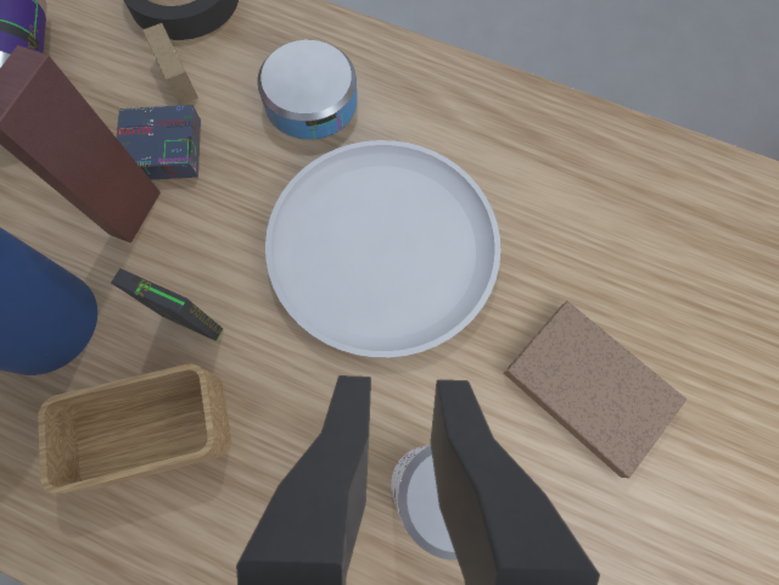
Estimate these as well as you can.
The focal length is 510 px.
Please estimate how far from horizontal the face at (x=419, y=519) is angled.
~1 deg
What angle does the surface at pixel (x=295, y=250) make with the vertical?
~88 deg
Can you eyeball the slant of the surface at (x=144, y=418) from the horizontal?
~0 deg
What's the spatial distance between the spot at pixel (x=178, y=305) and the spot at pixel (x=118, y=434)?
~12.5 centimetres
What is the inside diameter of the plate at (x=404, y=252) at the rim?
~18.0 centimetres
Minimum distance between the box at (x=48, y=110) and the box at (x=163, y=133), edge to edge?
~0.4 centimetres
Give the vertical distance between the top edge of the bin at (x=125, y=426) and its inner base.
~3.8 centimetres
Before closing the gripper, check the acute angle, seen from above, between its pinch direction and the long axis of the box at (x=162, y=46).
~60 deg
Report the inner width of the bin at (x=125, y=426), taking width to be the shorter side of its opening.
~5.5 centimetres
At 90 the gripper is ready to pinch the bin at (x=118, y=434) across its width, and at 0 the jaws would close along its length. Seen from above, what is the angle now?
~16 deg
